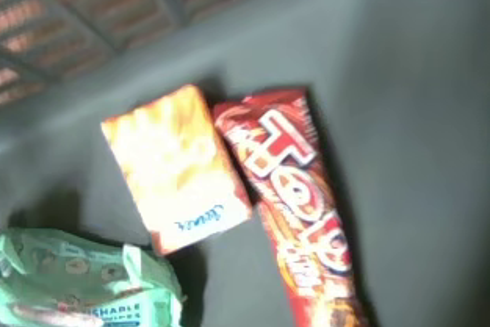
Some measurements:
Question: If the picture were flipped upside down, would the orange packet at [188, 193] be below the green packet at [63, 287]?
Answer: yes

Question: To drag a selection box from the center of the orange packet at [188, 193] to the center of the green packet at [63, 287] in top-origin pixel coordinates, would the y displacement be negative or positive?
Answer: positive

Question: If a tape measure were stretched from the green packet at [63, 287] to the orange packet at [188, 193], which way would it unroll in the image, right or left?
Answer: right

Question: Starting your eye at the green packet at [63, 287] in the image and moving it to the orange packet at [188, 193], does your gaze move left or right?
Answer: right

